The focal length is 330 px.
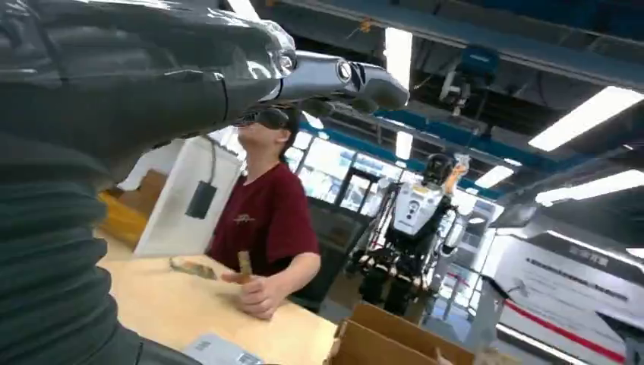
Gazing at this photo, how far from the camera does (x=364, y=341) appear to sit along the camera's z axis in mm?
312

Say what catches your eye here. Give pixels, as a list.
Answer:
- flat card (194,268)

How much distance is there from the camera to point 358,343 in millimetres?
313

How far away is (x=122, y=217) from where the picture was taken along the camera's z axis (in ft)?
2.05

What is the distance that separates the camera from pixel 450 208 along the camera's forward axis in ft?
6.01

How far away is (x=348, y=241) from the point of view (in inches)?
42.91

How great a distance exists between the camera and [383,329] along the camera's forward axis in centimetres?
33.9
